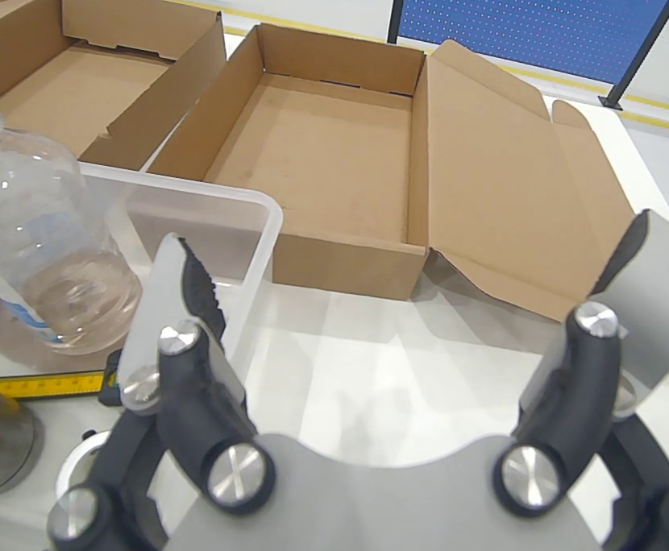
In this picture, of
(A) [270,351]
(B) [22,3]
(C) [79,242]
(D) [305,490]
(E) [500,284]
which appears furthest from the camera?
(B) [22,3]

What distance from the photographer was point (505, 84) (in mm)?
462

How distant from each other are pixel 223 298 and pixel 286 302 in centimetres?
4.7

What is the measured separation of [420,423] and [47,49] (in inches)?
23.57

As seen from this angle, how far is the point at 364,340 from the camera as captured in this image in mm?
303

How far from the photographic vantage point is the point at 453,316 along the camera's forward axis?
31.6 cm

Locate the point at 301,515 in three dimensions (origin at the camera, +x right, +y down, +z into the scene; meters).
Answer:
(-0.005, 0.035, 0.062)

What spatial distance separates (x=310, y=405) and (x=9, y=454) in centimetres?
16.6

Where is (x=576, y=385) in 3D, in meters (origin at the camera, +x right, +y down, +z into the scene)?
(0.044, 0.021, 0.068)

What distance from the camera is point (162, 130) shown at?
39.9cm

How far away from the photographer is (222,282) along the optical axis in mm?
319

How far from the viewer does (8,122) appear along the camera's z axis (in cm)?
40.8

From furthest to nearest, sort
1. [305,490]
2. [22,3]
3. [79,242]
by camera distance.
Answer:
[22,3] → [79,242] → [305,490]

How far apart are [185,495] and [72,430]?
8.4 centimetres

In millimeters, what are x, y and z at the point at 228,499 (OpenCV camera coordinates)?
(-15, 32, 61)

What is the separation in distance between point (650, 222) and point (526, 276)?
0.226 m

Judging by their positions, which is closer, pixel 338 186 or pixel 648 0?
pixel 338 186

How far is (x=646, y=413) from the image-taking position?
0.899 ft

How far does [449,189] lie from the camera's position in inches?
12.13

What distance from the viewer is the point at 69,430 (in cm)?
26.1

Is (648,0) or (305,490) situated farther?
(648,0)

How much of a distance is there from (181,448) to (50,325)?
219mm

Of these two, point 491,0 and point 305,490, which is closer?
point 305,490
